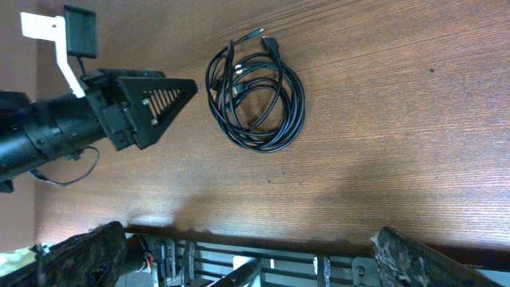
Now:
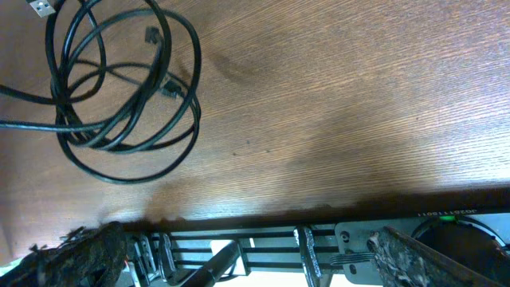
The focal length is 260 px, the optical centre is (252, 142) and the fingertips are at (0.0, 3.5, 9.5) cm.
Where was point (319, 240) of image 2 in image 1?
[336, 271]
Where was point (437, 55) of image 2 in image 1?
[458, 128]
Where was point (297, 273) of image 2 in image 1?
out of view
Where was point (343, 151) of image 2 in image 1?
[367, 194]
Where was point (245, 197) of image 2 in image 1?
[272, 221]
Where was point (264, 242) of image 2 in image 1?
[284, 265]
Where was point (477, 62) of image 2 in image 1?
[492, 140]
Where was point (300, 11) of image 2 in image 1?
[346, 74]
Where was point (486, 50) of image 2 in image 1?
[500, 131]
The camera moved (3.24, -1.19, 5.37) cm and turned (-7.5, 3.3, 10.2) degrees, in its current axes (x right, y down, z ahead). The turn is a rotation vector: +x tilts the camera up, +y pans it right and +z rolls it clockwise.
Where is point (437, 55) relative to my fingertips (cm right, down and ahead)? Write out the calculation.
In image 1: (458, 128)
Lens distortion: small
With the camera's turn undone = (458, 128) rotated by (7.5, -3.3, -10.2) degrees = (431, 60)
Parallax in x = 431 - 437 = -6 px, too small to triangulate
Estimated depth: about 23.3 cm
Right of the camera: about 16.8 cm
Down from the camera: about -8.0 cm
Offset = (right, down, depth) - fingertips = (16.8, -8.0, 23.3) - (0.0, 3.5, 9.5) = (16.8, -11.5, 13.8) cm
Between the fingers? no
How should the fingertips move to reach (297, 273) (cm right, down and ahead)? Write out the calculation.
In image 1: out of view, so can't triangulate
Estimated depth: about 31.3 cm
Right of the camera = (x - centre x) * depth / focal length = (297 - 252) * 31.3 / 260 = 5.4 cm
Down from the camera = (y - centre y) * depth / focal length = (273 - 142) * 31.3 / 260 = 15.8 cm
Offset = (right, down, depth) - fingertips = (5.4, 15.8, 31.3) - (0.0, 3.5, 9.5) = (5.4, 12.3, 21.8) cm
Between the fingers? no
